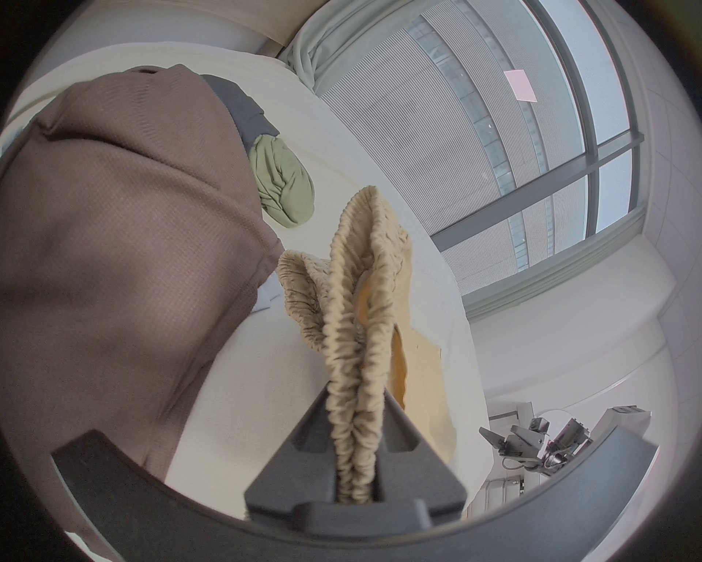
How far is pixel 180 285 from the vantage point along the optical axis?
89mm

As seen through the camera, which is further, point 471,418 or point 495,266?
point 495,266

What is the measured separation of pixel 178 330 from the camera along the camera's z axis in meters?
0.08

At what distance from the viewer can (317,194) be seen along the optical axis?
30.3cm

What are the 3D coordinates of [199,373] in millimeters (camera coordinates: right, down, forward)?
(-96, 59, 93)

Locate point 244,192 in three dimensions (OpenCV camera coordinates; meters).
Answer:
(-0.099, -0.083, 0.153)

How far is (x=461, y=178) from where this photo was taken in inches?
43.12

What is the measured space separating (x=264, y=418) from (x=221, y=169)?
207 millimetres

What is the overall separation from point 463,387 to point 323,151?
0.82 m

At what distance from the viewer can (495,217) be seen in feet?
3.85

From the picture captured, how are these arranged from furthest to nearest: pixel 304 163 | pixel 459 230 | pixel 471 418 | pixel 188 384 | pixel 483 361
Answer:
1. pixel 483 361
2. pixel 459 230
3. pixel 471 418
4. pixel 304 163
5. pixel 188 384

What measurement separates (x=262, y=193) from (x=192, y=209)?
10.7 cm

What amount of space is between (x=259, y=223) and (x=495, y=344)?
2.30 metres

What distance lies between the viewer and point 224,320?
112 mm

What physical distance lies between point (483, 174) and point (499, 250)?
0.70 m

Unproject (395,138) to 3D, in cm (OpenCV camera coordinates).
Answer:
(27.5, -87.0, 97.3)

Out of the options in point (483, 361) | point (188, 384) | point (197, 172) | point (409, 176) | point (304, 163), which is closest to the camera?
point (188, 384)

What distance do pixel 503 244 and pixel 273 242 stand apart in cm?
183.1

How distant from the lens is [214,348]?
105 millimetres

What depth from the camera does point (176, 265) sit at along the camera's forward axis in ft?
0.29

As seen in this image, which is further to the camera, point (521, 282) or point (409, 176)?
point (521, 282)

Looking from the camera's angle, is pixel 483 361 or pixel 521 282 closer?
pixel 521 282

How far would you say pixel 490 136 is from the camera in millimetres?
829
